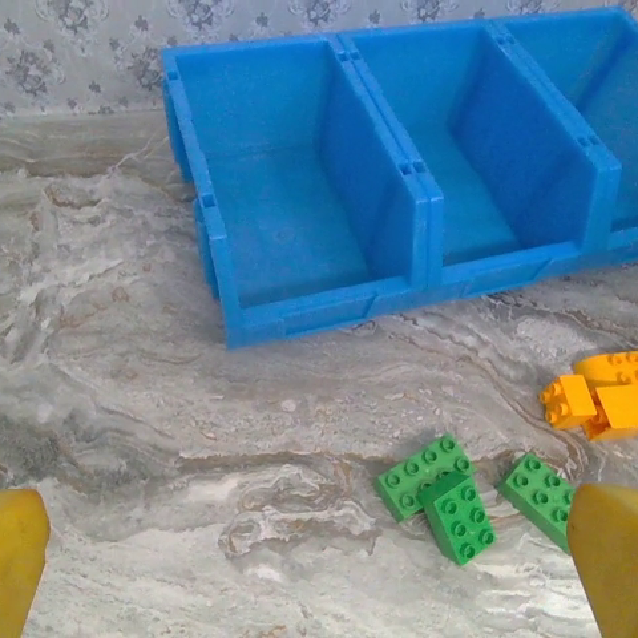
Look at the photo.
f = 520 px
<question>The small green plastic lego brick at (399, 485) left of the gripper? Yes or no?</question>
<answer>no</answer>
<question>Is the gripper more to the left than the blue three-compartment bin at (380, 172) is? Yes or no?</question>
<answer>yes</answer>
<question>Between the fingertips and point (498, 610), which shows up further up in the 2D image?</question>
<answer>In the 2D image, the fingertips appear further up.</answer>
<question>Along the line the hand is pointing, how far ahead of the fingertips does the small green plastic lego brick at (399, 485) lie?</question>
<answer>19.8 centimeters or so.</answer>
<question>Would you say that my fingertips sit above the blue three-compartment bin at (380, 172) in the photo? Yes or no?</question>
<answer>No.</answer>
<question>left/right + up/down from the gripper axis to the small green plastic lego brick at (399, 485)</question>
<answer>Shift 6.4 centimeters to the right and 17.8 centimeters down.</answer>
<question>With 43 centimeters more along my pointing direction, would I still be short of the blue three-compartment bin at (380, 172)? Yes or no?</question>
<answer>no</answer>
